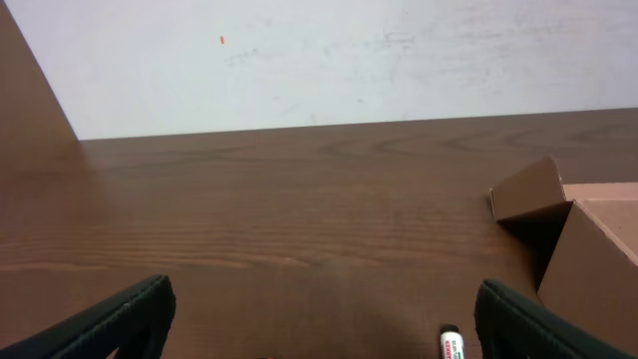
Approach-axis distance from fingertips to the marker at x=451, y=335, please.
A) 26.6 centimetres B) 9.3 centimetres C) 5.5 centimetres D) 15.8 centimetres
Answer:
B)
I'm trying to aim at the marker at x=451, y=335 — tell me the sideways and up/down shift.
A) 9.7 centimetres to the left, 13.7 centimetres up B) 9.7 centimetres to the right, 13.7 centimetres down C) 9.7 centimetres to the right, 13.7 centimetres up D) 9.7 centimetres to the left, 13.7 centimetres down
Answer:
B)
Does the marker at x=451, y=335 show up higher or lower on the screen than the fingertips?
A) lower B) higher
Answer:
A)
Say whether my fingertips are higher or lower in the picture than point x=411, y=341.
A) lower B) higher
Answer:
B)
